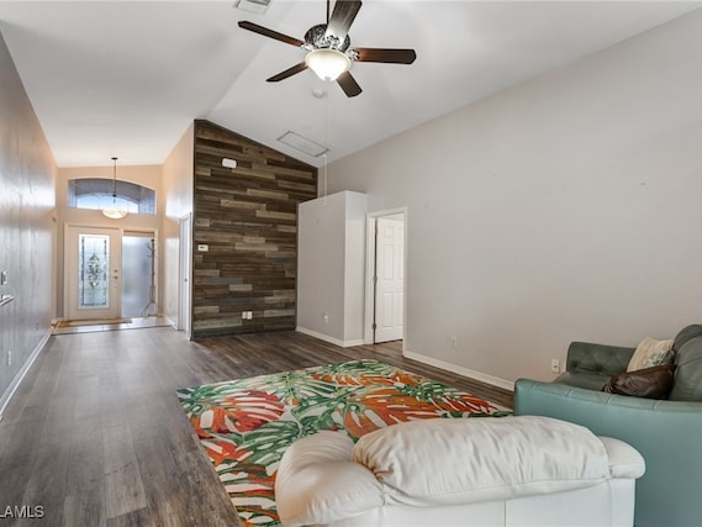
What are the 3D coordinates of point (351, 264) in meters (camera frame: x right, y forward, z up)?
(0.00, 5.68, -0.02)

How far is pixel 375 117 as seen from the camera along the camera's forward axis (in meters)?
4.90

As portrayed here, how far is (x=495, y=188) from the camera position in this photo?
391 cm

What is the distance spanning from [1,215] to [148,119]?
9.62 feet

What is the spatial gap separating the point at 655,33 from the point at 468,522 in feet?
11.9

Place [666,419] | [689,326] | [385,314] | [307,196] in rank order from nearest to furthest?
1. [666,419]
2. [689,326]
3. [385,314]
4. [307,196]

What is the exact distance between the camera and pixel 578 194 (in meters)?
3.23

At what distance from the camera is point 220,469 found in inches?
88.6

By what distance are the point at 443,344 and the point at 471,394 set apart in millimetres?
963

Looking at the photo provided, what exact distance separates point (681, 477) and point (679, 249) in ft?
5.84

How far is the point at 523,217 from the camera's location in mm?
3647

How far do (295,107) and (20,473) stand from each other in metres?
4.61

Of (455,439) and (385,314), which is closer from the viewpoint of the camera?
(455,439)

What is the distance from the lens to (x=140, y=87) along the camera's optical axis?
171 inches

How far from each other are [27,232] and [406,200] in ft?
14.8

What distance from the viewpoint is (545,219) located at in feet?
11.4

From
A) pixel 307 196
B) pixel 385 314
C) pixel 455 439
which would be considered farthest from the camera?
pixel 307 196

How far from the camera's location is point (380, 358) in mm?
4903

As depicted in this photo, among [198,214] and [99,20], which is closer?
[99,20]

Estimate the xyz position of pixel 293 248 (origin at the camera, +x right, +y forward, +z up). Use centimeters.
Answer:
(-108, 689, 28)

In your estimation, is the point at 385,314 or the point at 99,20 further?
the point at 385,314

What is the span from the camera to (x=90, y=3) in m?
2.90

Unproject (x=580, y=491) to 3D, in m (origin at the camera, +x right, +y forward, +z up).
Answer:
(0.64, 1.02, -0.63)
